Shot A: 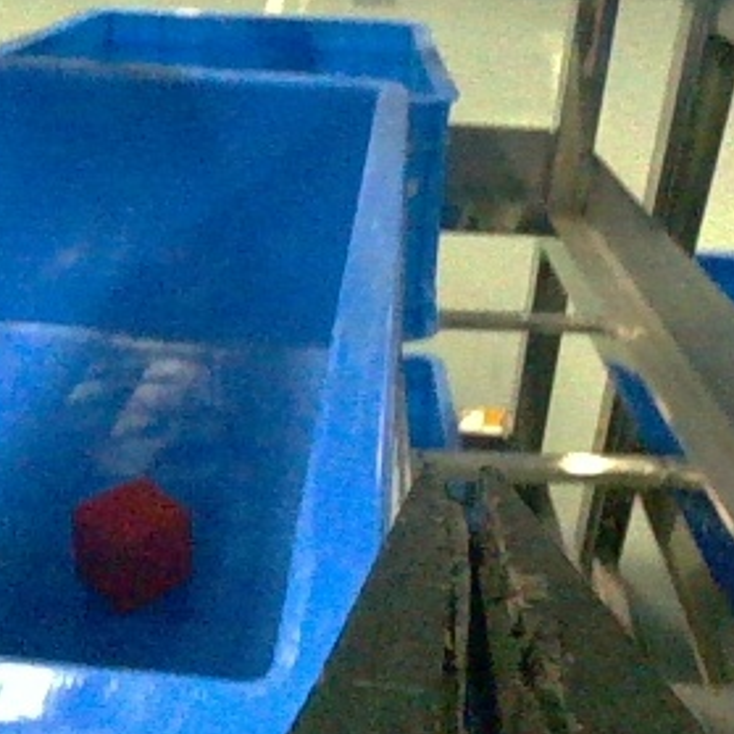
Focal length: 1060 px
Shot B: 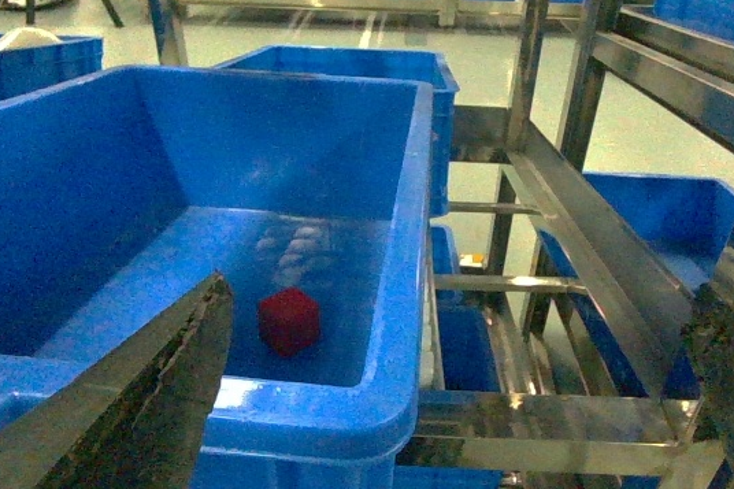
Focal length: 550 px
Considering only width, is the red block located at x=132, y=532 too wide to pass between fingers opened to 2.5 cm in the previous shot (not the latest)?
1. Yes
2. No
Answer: 1.
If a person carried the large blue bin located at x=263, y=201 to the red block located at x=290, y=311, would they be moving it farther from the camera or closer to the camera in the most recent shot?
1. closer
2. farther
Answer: 1.
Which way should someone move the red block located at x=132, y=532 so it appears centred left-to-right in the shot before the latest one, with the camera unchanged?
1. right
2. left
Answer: 1.
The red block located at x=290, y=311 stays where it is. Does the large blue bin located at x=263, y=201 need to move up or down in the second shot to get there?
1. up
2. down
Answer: 2.
